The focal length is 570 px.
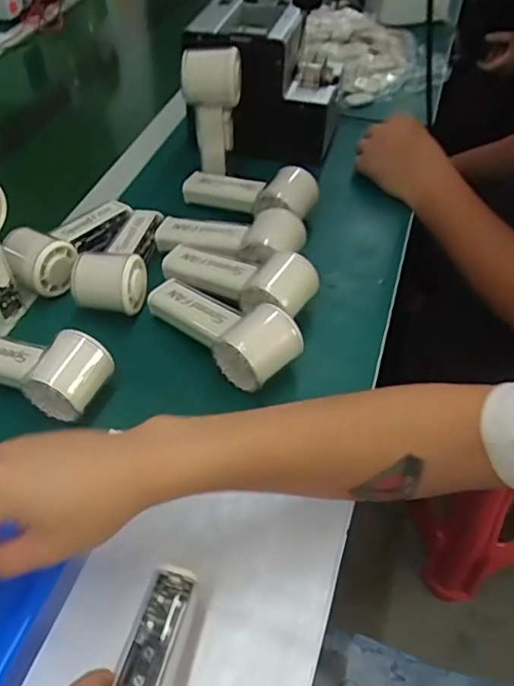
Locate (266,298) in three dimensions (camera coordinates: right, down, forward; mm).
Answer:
(7, -39, 514)

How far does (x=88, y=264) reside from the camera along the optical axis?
1.776 ft

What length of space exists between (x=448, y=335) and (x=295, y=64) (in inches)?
17.28

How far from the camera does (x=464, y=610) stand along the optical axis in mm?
1071

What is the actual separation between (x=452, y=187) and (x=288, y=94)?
0.252 m

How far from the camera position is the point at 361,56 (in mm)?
949

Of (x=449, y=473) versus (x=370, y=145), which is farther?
(x=370, y=145)

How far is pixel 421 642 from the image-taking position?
1081mm

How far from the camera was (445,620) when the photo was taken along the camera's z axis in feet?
3.544

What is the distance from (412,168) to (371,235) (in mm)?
81

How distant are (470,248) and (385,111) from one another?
420mm

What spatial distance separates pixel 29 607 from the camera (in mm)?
362

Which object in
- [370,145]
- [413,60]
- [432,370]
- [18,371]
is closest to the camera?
[18,371]

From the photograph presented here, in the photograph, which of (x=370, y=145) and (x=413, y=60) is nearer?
(x=370, y=145)

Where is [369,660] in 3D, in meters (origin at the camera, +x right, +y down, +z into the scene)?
(0.099, 0.281, 0.497)

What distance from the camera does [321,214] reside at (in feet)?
2.280

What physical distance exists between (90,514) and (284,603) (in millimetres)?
151

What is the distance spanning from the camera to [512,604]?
41.32 inches

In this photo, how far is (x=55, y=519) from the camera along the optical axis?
289 millimetres

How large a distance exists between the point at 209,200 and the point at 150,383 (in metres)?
0.266

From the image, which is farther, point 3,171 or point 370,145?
point 3,171

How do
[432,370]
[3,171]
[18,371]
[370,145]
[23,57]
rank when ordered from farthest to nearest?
[3,171] > [23,57] > [432,370] > [370,145] > [18,371]

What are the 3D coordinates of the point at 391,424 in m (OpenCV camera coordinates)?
(0.079, 0.049, 0.344)
